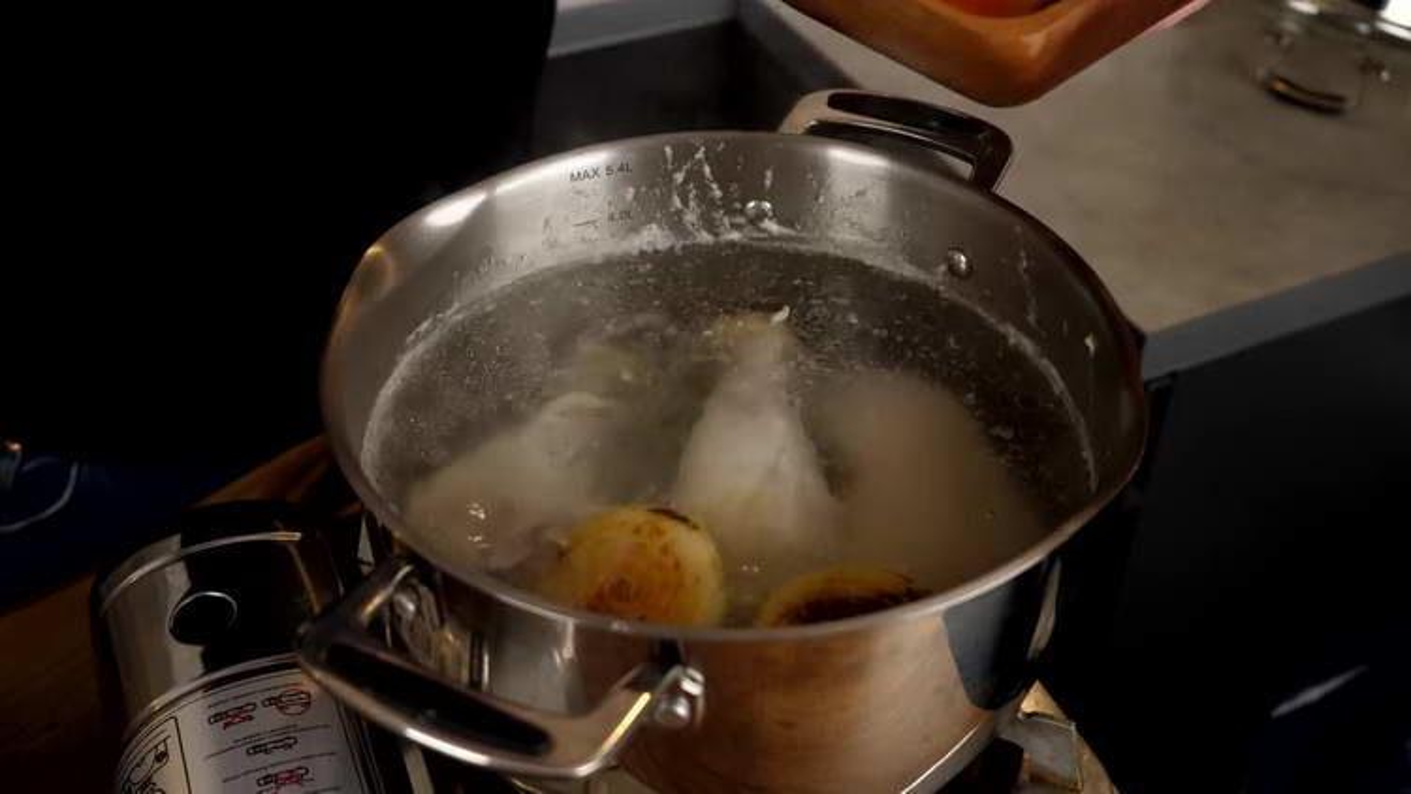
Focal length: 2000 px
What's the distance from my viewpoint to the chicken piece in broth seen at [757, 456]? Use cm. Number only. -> 69.8
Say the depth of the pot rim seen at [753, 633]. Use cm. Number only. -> 54.0
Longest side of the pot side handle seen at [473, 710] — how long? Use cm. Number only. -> 10.3
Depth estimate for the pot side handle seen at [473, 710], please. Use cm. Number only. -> 54.7
